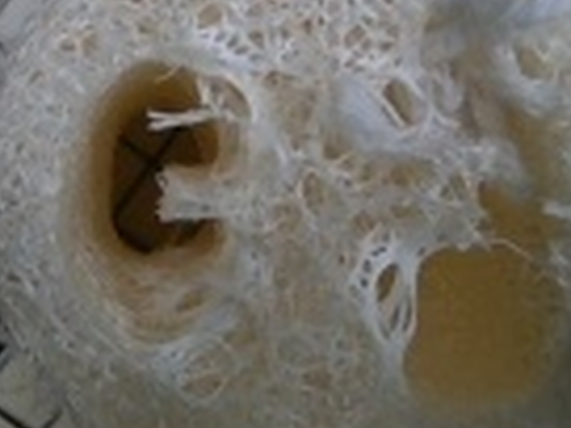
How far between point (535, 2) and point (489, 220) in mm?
16

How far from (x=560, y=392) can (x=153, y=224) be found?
0.033m

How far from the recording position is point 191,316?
0.069 meters

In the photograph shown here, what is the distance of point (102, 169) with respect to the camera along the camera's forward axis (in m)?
0.067

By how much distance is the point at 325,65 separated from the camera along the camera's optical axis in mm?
62

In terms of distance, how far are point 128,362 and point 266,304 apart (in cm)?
1.1

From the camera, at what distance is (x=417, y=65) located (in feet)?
0.206

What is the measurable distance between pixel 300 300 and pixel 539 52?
2.4 centimetres

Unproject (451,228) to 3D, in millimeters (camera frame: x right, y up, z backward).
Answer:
(12, -1, -67)

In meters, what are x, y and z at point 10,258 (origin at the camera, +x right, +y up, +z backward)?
(-0.021, -0.003, -0.067)

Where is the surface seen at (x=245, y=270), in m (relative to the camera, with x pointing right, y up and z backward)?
(-0.003, -0.004, -0.067)

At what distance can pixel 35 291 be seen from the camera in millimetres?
68

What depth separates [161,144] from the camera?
0.226ft

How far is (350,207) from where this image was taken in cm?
6.6

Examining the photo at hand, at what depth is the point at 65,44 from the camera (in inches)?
2.49

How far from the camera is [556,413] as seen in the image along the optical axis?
0.071 meters
